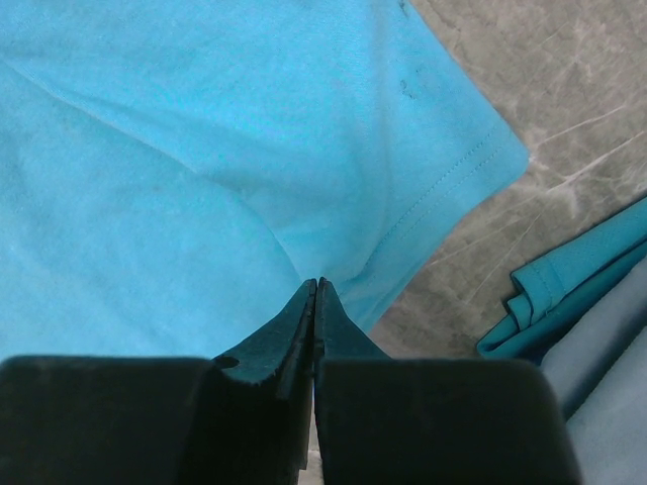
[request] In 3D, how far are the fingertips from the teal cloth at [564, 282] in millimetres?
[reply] approx 123 mm
